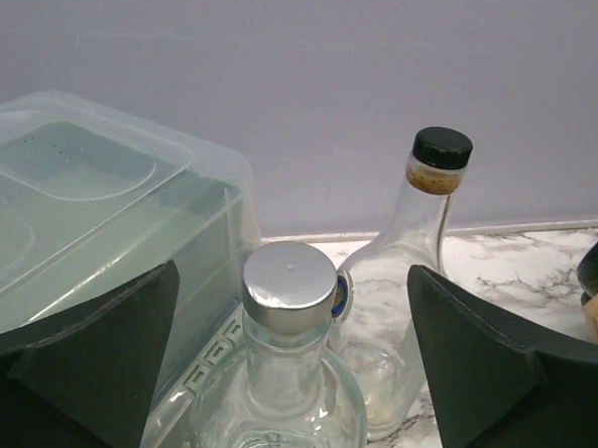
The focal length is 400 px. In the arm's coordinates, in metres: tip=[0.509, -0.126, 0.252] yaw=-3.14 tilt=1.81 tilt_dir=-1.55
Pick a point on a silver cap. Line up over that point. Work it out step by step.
Silver cap: pixel (289, 275)
Spot straight below the gripper: (292, 274)
Offset right in the image ≈ -0.001 m
Offset up in the image ≈ -0.011 m
Image right, in the arm's axes = (cos(yaw), sin(yaw)) = (cos(-3.14), sin(-3.14)) = (-1.000, -0.002)
Image up, in the arm's axes = (-sin(yaw), cos(yaw)) = (0.002, -1.000)
Move = offset right × image right + offset up × image up = -0.001 × (-1.000, -0.002) + (-0.011) × (0.002, -1.000) = (0.001, 0.011) m
Goal = tip + move = (0.509, -0.126) + (0.001, 0.011) = (0.510, -0.115) m
Length of the move = √(0.001² + 0.011²) = 0.011 m
Lined up before the move (within 0.02 m)? 0.011 < 0.02, so yes
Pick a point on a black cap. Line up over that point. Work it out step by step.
Black cap: pixel (442, 148)
Spot straight below the gripper: (292, 274)
Offset right in the image ≈ 0.067 m
Offset up in the image ≈ 0.064 m
Image right, in the arm's axes = (cos(yaw), sin(yaw)) = (cos(-3.14), sin(-3.14)) = (-1.000, -0.002)
Image up, in the arm's axes = (-sin(yaw), cos(yaw)) = (0.002, -1.000)
Move = offset right × image right + offset up × image up = 0.067 × (-1.000, -0.002) + 0.064 × (0.002, -1.000) = (-0.067, -0.064) m
Goal = tip + move = (0.509, -0.126) + (-0.067, -0.064) = (0.442, -0.190) m
Length of the move = √((-0.067)² + (-0.064)²) = 0.093 m
Lined up before the move (within 0.02 m)? 0.093 ≥ 0.02, so no
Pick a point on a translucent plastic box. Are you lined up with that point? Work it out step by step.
Translucent plastic box: pixel (99, 194)
Spot straight below the gripper: (292, 274)
Offset right in the image ≈ -0.104 m
Offset up in the image ≈ 0.068 m
Image right, in the arm's axes = (cos(yaw), sin(yaw)) = (cos(-3.14), sin(-3.14)) = (-1.000, -0.002)
Image up, in the arm's axes = (-sin(yaw), cos(yaw)) = (0.002, -1.000)
Move = offset right × image right + offset up × image up = -0.104 × (-1.000, -0.002) + 0.068 × (0.002, -1.000) = (0.104, -0.068) m
Goal = tip + move = (0.509, -0.126) + (0.104, -0.068) = (0.613, -0.194) m
Length of the move = √(0.104² + (-0.068)²) = 0.124 m
Lined up (within 0.02 m)? 0.124 ≥ 0.02, so no
